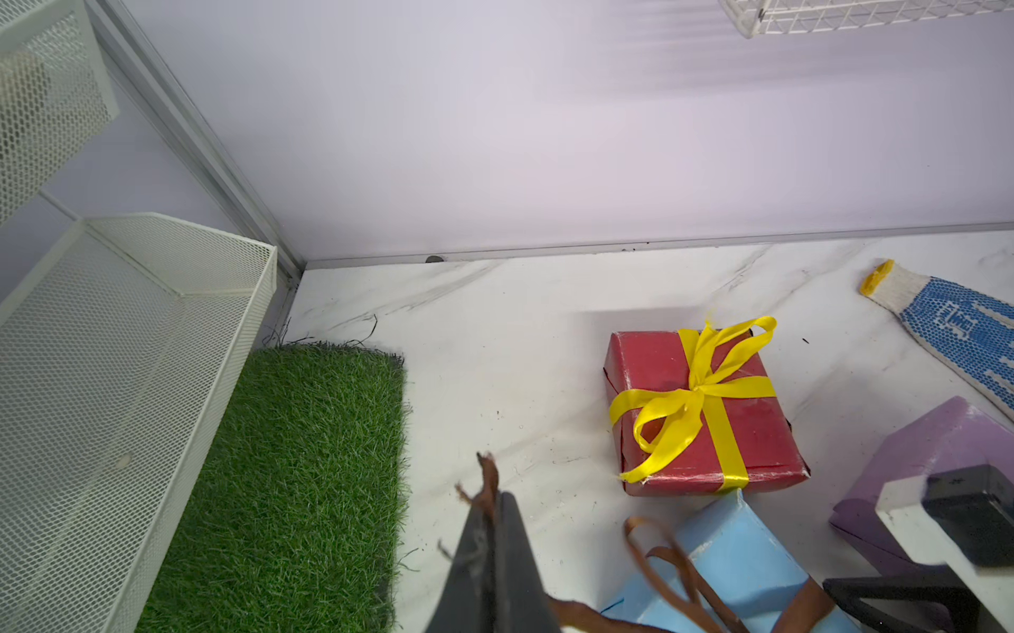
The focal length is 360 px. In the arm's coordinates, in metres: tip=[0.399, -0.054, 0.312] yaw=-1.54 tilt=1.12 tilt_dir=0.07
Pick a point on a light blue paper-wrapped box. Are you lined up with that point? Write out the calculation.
Light blue paper-wrapped box: pixel (737, 555)
Spot straight below the gripper: (523, 576)
Gap right in the picture ≈ 0.157 m
Gap up in the picture ≈ 0.007 m
Picture right, in the arm's axes = (cos(yaw), sin(yaw)) = (cos(-1.54), sin(-1.54)) = (0.031, -1.000)
Picture up, in the arm's axes = (-sin(yaw), cos(yaw)) = (1.000, 0.031)
Move = gap right * picture right + gap up * picture up = 0.157 * (0.031, -1.000) + 0.007 * (1.000, 0.031) = (0.012, -0.157) m
Goal = tip + move = (0.399, -0.054) + (0.012, -0.157) = (0.411, -0.211) m
Distance to move = sqrt(0.012^2 + (-0.157)^2) = 0.157 m
Lined up (within 0.02 m)? 0.157 >= 0.02, so no
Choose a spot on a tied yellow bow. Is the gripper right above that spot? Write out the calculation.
Tied yellow bow: pixel (677, 405)
Spot straight below the gripper: (523, 576)
Gap right in the picture ≈ 0.139 m
Gap up in the picture ≈ 0.108 m
Picture right, in the arm's axes = (cos(yaw), sin(yaw)) = (cos(-1.54), sin(-1.54)) = (0.031, -1.000)
Picture up, in the arm's axes = (-sin(yaw), cos(yaw)) = (1.000, 0.031)
Move = gap right * picture right + gap up * picture up = 0.139 * (0.031, -1.000) + 0.108 * (1.000, 0.031) = (0.112, -0.136) m
Goal = tip + move = (0.399, -0.054) + (0.112, -0.136) = (0.511, -0.190) m
Distance to move = sqrt(0.112^2 + (-0.136)^2) = 0.176 m
Lined up (within 0.02 m)? 0.176 >= 0.02, so no
